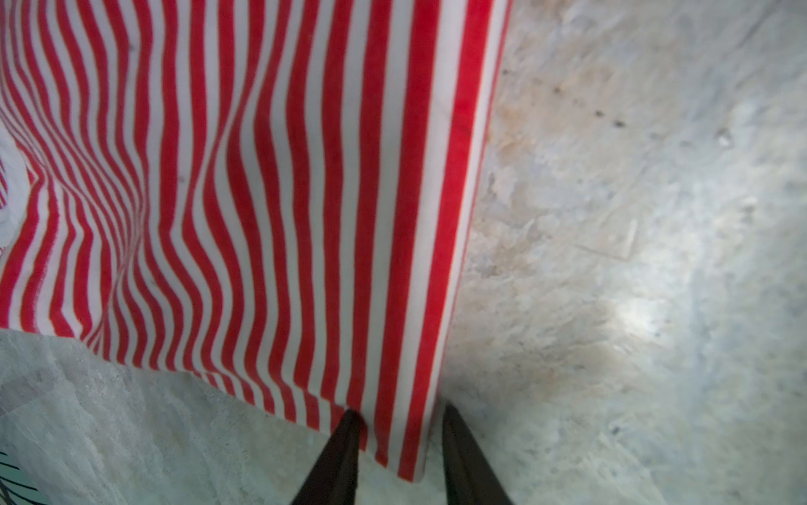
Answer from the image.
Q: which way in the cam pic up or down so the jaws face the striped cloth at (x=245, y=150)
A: up
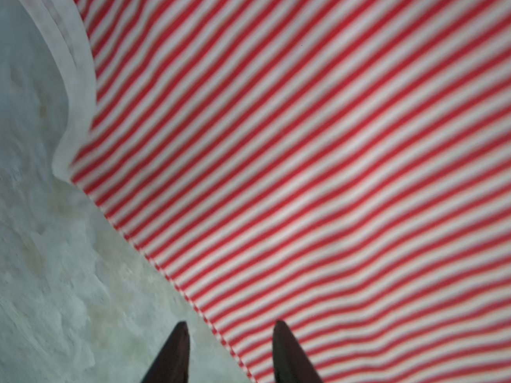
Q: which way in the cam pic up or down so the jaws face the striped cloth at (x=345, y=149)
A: up
